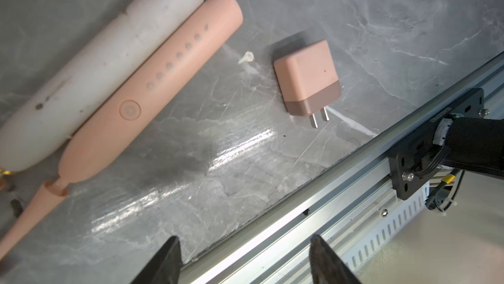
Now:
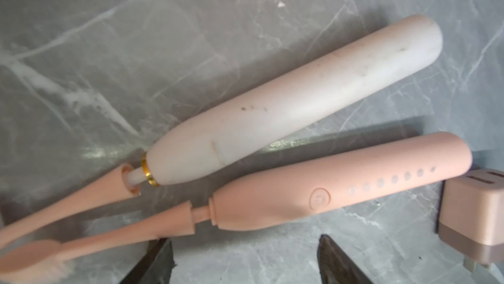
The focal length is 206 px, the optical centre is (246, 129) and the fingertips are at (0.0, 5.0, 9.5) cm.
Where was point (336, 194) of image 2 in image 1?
[141, 98]
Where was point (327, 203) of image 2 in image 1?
[139, 109]
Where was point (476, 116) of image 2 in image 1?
[278, 6]
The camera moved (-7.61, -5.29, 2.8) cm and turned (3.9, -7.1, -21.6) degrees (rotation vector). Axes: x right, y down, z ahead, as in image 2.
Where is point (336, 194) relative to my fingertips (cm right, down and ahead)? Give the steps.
Match in image 1: (141, 98)
Lens distortion: small
Without the rotation = (141, 98) rotated by (-3.9, 7.1, 21.6) degrees = (187, 83)
Shift in x = 187 - 336 = -149 px
Pixels from centre = 187 - 246 = -59 px
Depth = (focal length · move right - pixels from centre · move ahead) / shift = (206 · (-7.61) - (-59) · 2.8) / (-149) = (-1567.66 - (-165.2)) / (-149) = -1402.46 / (-149) = 9.4 cm
Right of the camera ≈ 4.1 cm
Down from the camera ≈ 2.8 cm
From the fingertips = (right, down, depth) - fingertips = (4.1, 2.8, 9.4) - (0.0, 5.0, 9.5) = (4.1, -2.2, -0.1) cm
If I closed now, would that point be between the fingertips? no
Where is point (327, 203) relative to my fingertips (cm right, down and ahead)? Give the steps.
Match in image 1: (139, 109)
Lens distortion: small
Without the rotation = (139, 109) rotated by (-3.9, 7.1, 21.6) degrees = (181, 92)
Shift in x = 181 - 327 = -146 px
Pixels from centre = 181 - 246 = -65 px
Depth = (focal length · move right - pixels from centre · move ahead) / shift = (206 · (-7.61) - (-65) · 2.8) / (-146) = (-1567.66 - (-182)) / (-146) = -1385.66 / (-146) = 9.5 cm
Right of the camera ≈ 3.8 cm
Down from the camera ≈ 3.2 cm
From the fingertips = (right, down, depth) - fingertips = (3.8, 3.2, 9.5) - (0.0, 5.0, 9.5) = (3.8, -1.8, 0.0) cm
If I closed now, would that point be between the fingertips? maybe
